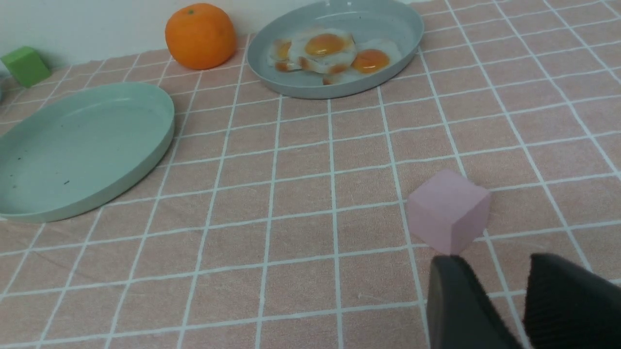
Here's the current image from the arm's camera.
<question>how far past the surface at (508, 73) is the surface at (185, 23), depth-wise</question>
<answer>~7.5 centimetres</answer>
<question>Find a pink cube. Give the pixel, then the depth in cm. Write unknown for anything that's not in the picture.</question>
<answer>(449, 210), 25.4 centimetres</answer>
